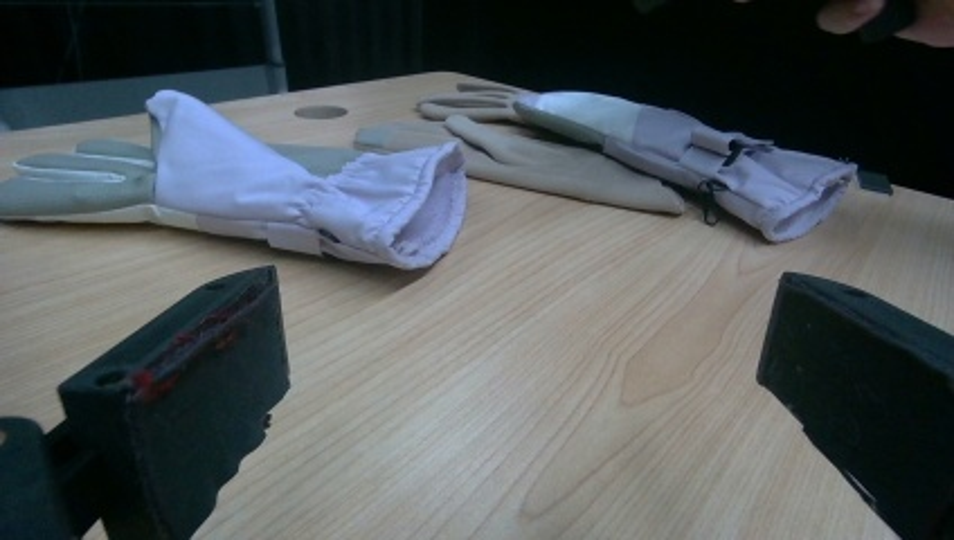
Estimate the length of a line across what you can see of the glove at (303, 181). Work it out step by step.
Physical span ≈ 23.3 cm
Edges: (75, 153), (463, 201)
Apparent span = √((463 − 75)² + (201 − 153)²) = 391 px
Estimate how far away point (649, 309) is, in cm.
22.6
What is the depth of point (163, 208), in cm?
24.4
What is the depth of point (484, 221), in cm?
29.1
